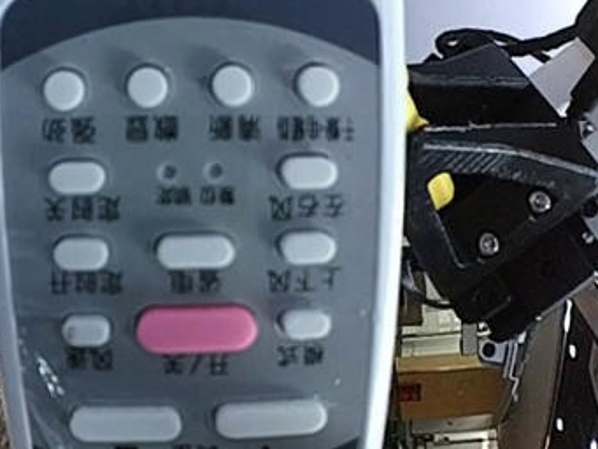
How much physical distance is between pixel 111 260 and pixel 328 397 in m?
0.03

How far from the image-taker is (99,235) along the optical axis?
6.7cm

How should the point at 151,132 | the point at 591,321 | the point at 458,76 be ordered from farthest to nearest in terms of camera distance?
the point at 591,321
the point at 458,76
the point at 151,132

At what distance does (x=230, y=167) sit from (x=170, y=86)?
0.01 meters

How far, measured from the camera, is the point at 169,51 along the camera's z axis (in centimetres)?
6.4

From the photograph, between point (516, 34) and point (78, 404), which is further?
point (516, 34)

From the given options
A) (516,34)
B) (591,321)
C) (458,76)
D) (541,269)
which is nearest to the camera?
(458,76)

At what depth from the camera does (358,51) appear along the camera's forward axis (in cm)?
6.8

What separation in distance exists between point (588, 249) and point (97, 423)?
0.17 metres

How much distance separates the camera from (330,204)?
0.234ft

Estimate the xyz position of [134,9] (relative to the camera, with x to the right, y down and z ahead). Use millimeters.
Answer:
(-18, -24, 63)

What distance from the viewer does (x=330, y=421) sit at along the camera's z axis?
0.08 meters

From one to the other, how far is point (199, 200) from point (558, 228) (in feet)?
0.52

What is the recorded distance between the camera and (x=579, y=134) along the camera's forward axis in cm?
19.4

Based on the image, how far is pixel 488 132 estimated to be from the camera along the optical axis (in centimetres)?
15.3

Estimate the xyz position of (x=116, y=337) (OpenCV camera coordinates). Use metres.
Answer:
(-0.022, 0.014, 0.069)

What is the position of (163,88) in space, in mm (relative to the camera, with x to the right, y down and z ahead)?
(-15, -15, 65)

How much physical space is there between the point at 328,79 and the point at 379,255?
22 mm

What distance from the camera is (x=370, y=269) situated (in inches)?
2.93

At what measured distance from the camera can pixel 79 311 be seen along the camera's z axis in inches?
2.67

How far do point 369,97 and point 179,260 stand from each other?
0.03 m

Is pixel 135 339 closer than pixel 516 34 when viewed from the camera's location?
Yes
